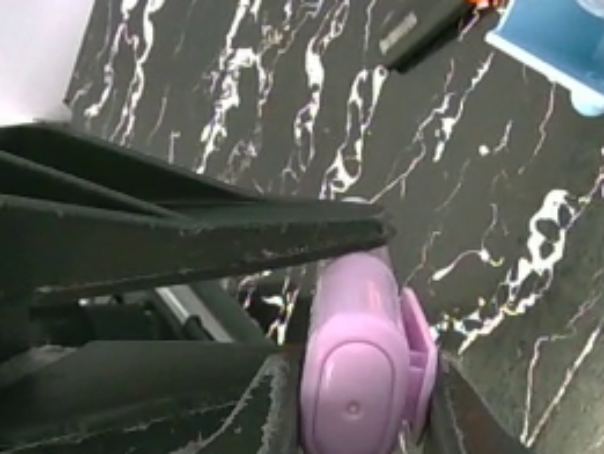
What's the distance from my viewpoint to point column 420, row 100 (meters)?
It's roughly 0.535 m from the lens.
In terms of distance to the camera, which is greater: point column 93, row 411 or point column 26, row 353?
Point column 26, row 353 is further away.
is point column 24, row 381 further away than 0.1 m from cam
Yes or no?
yes
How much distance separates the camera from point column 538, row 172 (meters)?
Somewhere near 0.467 m.
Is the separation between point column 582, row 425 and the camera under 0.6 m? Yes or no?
yes
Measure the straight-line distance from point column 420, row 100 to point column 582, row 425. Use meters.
0.210 m or so.
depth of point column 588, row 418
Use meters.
The camera is 0.435 m from point column 588, row 418.
